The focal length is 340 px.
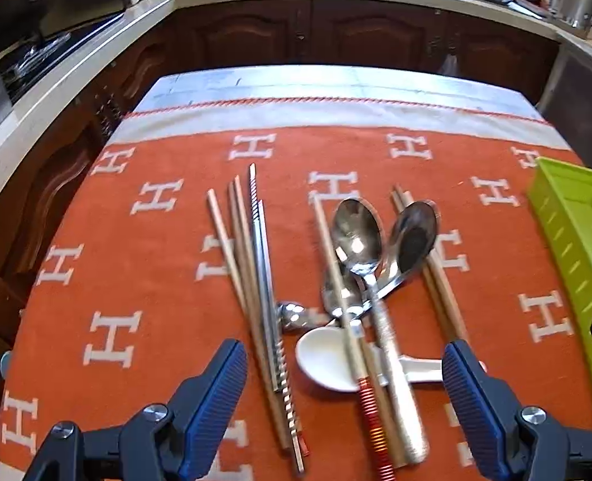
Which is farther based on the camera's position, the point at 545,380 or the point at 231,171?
the point at 231,171

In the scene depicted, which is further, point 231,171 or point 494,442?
point 231,171

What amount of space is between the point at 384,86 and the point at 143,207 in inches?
14.97

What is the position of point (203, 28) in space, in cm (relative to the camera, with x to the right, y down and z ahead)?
(-25.7, -55.2, 75.4)

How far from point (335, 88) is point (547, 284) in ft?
1.239

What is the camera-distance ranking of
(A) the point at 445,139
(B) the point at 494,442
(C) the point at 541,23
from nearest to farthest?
(B) the point at 494,442
(A) the point at 445,139
(C) the point at 541,23

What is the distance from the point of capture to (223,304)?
0.799ft

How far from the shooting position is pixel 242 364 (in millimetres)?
115

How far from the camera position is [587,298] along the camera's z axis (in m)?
0.202

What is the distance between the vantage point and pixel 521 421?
0.062 m

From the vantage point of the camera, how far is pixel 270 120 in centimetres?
39.9

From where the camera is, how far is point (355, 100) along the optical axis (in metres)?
0.431

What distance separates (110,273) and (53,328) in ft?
0.239

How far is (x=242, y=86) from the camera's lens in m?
0.475

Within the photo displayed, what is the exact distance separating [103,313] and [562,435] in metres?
0.286

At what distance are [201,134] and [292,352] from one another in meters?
0.284

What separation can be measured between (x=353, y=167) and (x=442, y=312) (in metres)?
0.175

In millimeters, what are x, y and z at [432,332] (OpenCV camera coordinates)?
(96, 65, 223)

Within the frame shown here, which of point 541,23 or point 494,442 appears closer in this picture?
point 494,442

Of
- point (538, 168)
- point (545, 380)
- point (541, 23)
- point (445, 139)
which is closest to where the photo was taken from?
point (545, 380)

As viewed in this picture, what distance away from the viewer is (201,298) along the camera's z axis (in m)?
0.247

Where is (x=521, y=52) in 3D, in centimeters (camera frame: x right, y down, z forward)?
(64.2, -57.5, 74.0)

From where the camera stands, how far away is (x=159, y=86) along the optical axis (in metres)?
0.503
